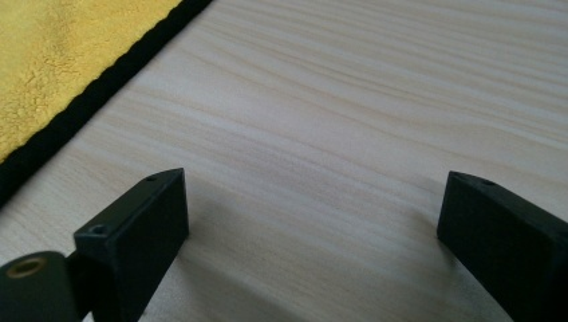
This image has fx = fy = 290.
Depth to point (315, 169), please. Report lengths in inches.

4

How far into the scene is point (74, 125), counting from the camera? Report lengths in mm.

119

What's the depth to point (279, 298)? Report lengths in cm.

9

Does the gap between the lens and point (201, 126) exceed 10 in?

No

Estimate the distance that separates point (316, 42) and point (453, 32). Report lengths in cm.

7

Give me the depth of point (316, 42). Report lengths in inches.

6

